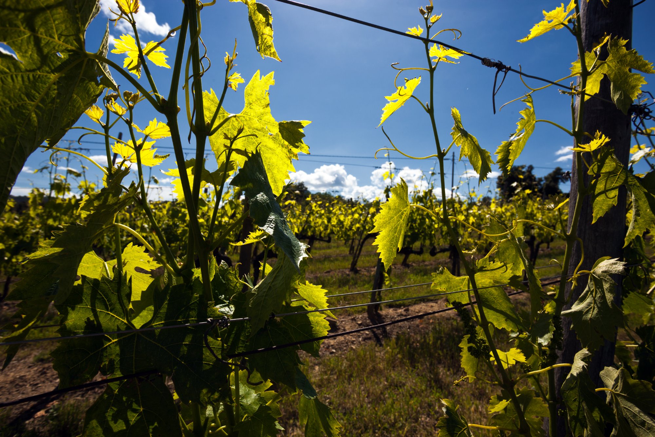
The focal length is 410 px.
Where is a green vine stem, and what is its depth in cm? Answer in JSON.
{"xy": [459, 252], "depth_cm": 68.0}
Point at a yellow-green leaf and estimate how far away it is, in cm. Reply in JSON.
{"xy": [258, 130], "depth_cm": 55.1}
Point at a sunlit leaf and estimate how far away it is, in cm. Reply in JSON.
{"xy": [470, 148], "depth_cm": 65.9}
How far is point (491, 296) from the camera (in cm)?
73.3
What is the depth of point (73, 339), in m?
0.428
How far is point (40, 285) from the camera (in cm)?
43.0
